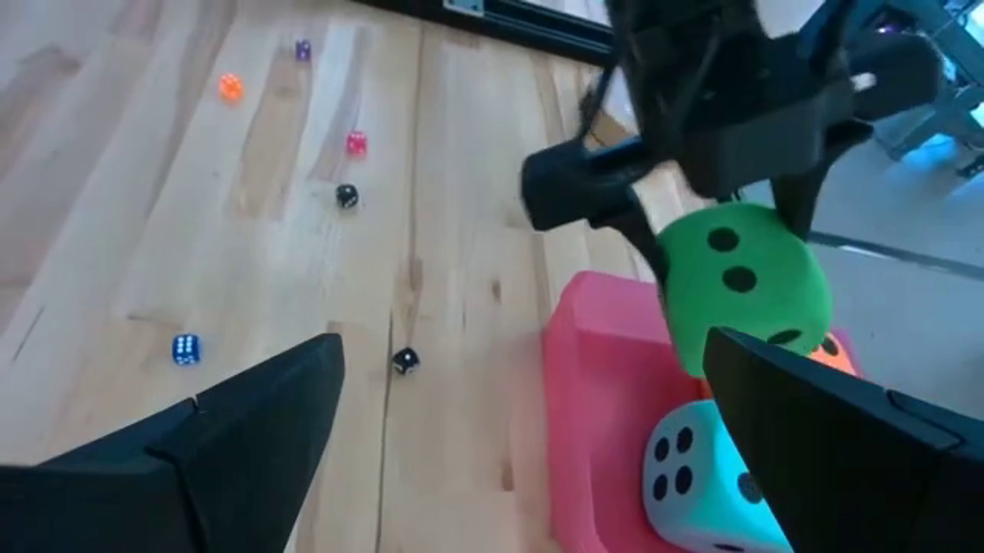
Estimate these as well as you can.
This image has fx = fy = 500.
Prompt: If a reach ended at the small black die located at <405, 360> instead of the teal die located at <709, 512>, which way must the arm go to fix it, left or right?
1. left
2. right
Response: 2

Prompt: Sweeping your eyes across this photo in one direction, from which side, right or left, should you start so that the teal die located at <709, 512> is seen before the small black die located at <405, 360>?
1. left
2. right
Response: 2

